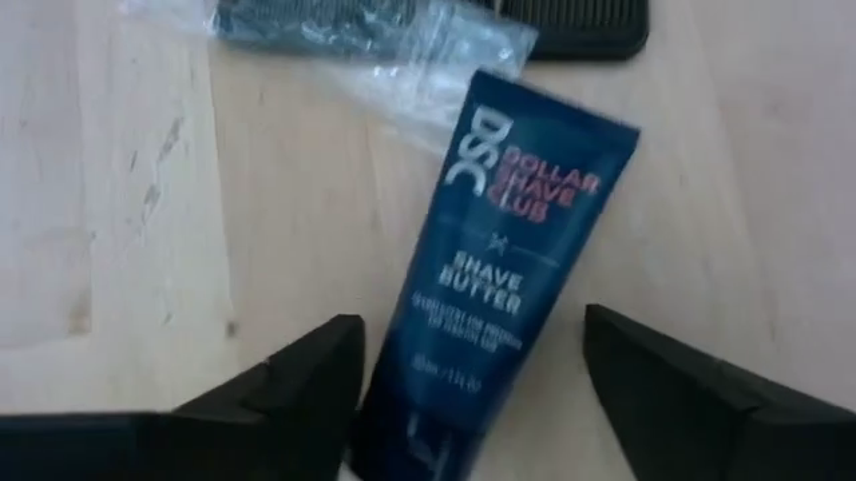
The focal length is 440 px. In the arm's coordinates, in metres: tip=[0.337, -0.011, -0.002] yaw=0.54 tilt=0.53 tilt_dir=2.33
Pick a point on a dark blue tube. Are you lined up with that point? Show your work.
Dark blue tube: at (495, 282)
Going straight down, the gripper lands at: (471, 321)
Gap right in the image: about 0.006 m
Gap up in the image: about 0.008 m
Image right, in the arm's axes = (cos(yaw), sin(yaw)) = (cos(0.54), sin(0.54)) = (0.858, 0.514)
Image up, in the arm's axes = (-sin(yaw), cos(yaw)) = (-0.514, 0.858)
Move = gap right * image right + gap up * image up = 0.006 * (0.858, 0.514) + 0.008 * (-0.514, 0.858) = (0.001, 0.010) m
New position = tip + move = (0.337, -0.011) + (0.001, 0.010) = (0.338, -0.001) m
Distance to move = sqrt(0.001^2 + 0.010^2) = 0.010 m
Lined up (within 0.02 m)? 0.010 < 0.02, so yes
